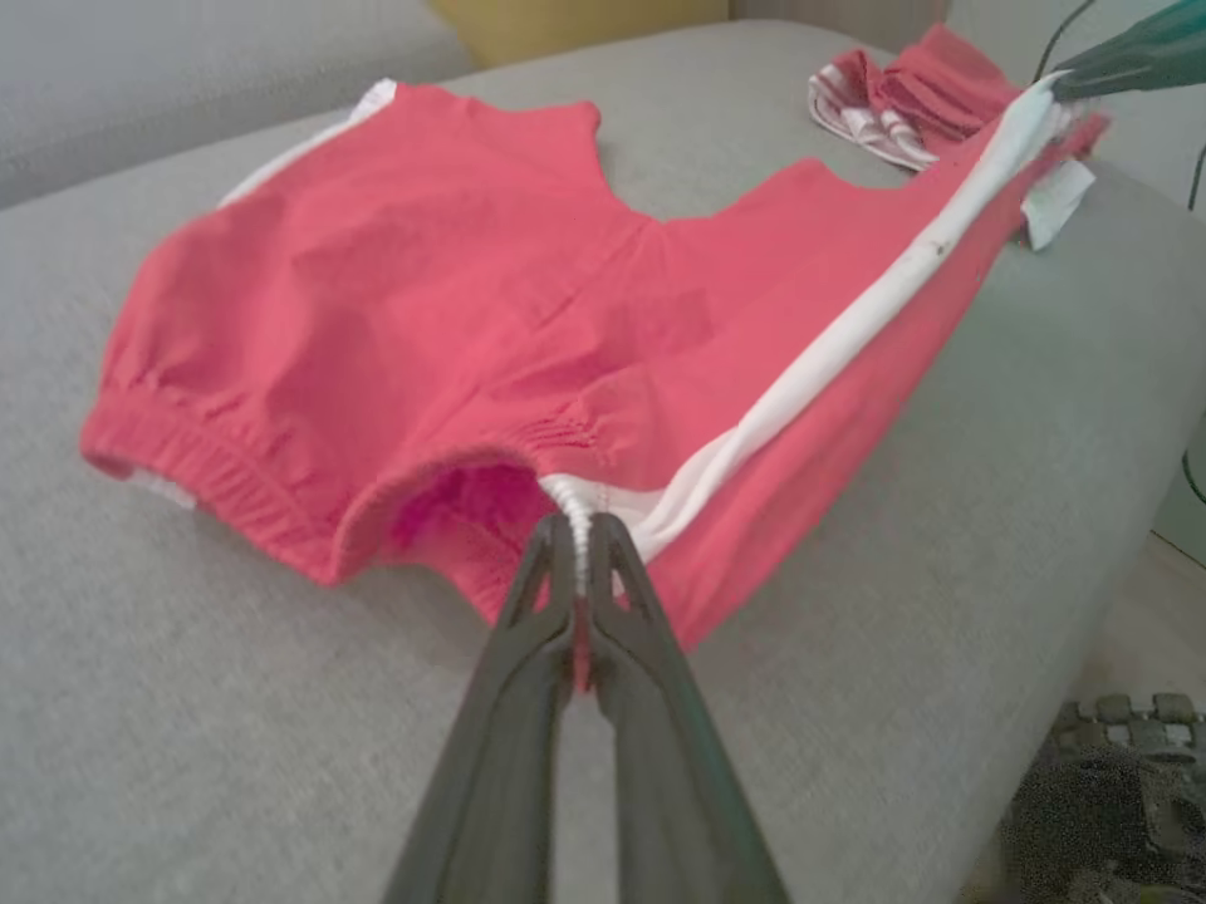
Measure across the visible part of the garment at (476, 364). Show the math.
True span ≈ 23.0 cm
Edges: (103, 364), (929, 366)
Span in pixels = √((929 − 103)² + (366 − 364)²) = 826 px
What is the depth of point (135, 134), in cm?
42.2
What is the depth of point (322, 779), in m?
0.158
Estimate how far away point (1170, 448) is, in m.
0.306
